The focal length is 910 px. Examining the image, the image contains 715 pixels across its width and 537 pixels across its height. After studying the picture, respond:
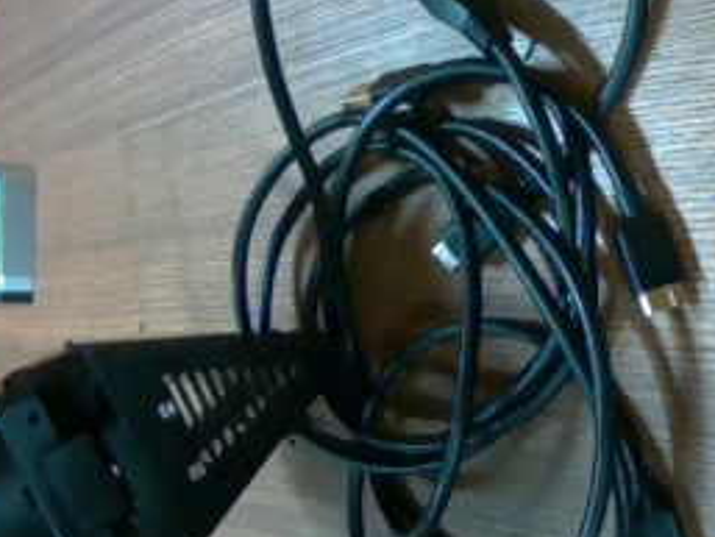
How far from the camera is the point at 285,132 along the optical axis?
0.360 metres

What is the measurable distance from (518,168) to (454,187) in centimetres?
2.1

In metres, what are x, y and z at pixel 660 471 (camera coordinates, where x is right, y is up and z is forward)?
(0.087, -0.058, 0.246)

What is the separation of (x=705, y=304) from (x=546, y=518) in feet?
0.300

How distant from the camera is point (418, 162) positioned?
28.5cm

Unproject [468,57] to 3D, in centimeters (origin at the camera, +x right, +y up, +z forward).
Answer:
(3.5, 6.4, 27.6)

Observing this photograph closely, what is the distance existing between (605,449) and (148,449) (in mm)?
130

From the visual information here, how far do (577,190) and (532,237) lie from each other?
0.062 feet

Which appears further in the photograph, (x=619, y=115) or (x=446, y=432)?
(x=446, y=432)

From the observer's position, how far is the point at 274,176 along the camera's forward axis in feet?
1.161

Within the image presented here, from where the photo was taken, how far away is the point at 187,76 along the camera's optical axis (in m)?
0.405

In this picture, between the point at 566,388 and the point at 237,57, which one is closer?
the point at 566,388

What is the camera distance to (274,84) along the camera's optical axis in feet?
1.073

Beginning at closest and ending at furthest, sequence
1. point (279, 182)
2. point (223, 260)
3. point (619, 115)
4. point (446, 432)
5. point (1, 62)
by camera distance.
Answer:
point (619, 115)
point (446, 432)
point (279, 182)
point (223, 260)
point (1, 62)

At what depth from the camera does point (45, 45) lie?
19.57 inches

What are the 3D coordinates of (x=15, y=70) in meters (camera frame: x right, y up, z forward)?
(-0.176, 0.103, 0.524)

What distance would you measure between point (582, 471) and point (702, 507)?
4.1 cm

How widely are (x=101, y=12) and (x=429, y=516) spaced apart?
290 millimetres

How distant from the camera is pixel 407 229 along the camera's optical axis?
315 millimetres

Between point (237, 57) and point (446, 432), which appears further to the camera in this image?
point (237, 57)

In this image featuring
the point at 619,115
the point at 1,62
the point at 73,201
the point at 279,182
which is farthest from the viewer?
the point at 1,62

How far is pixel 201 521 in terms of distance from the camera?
0.278 m

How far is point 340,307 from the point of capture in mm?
329
